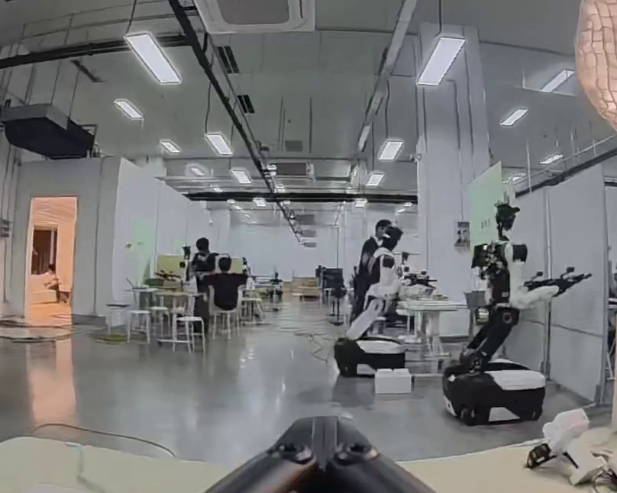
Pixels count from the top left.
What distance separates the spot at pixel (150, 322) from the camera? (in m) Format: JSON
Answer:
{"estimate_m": 6.34}
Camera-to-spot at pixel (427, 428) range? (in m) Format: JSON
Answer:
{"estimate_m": 2.64}
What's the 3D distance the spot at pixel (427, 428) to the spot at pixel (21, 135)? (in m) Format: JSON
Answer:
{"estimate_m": 7.22}
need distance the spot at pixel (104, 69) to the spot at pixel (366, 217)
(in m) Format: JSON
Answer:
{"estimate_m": 5.81}
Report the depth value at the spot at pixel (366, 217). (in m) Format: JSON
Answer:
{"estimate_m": 8.15}
